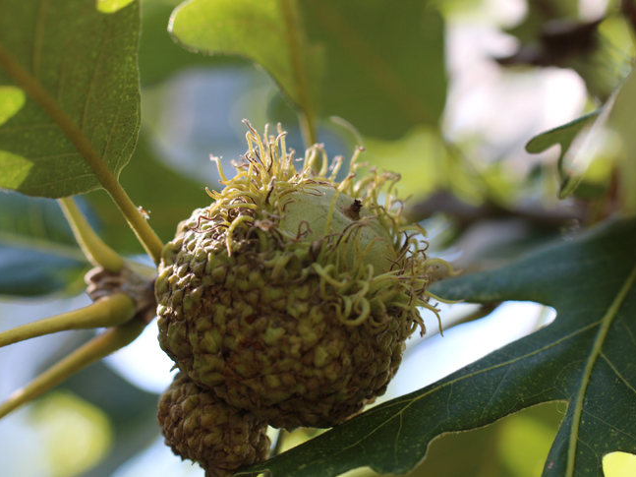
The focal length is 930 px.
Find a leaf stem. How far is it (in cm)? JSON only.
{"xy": [89, 238], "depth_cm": 13.5}
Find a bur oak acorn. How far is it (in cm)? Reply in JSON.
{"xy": [294, 287], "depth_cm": 11.7}
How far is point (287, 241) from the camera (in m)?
0.120
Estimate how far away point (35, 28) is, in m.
0.112
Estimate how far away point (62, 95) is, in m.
0.117
